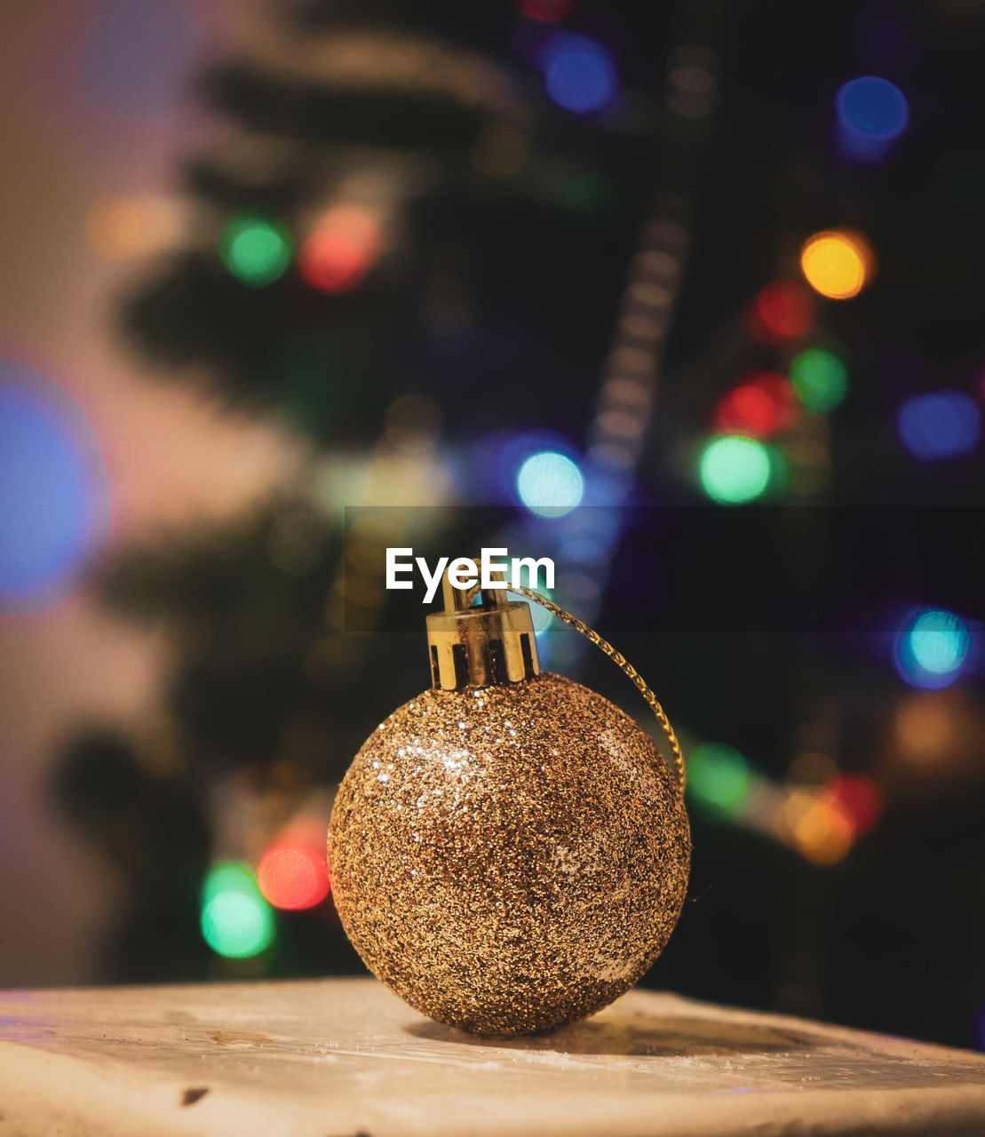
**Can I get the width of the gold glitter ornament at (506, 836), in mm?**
37 mm.

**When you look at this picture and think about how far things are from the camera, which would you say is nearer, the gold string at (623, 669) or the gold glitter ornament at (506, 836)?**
The gold glitter ornament.

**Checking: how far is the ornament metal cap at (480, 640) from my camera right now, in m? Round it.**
0.19 m.

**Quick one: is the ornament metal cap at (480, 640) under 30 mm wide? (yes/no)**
Yes.

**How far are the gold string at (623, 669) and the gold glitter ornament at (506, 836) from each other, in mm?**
40 mm.

